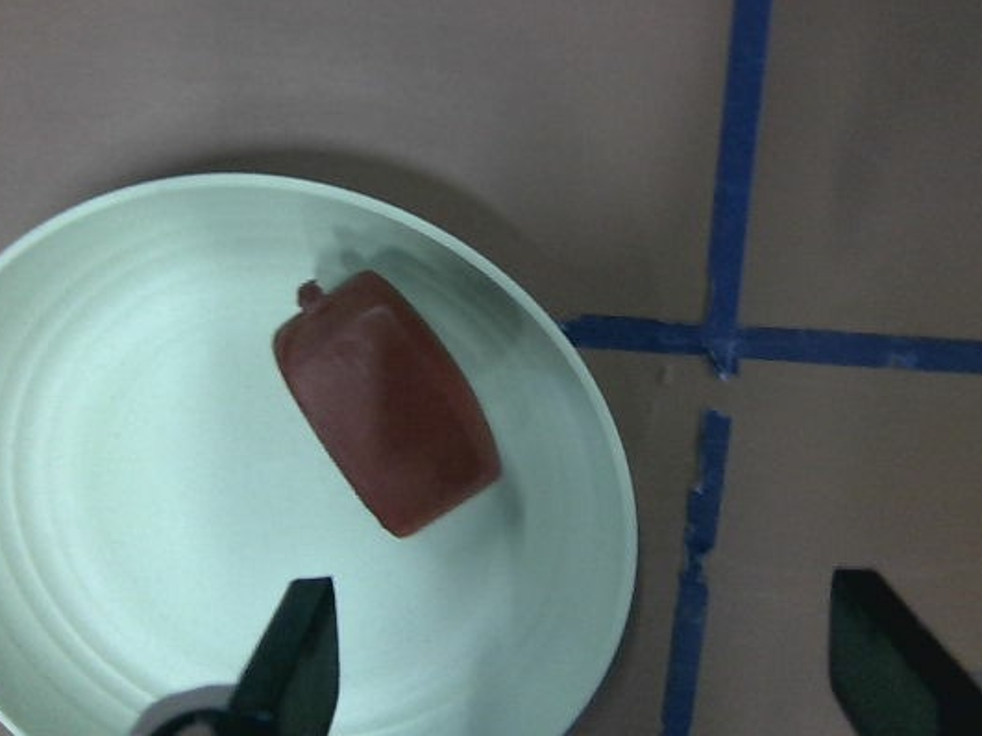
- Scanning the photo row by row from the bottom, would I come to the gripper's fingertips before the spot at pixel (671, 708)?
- no
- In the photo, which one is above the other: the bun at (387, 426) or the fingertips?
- the bun at (387, 426)
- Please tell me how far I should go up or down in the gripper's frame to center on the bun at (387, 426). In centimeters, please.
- 2.1 cm up
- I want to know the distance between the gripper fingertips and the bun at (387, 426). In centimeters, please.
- 6.7 cm
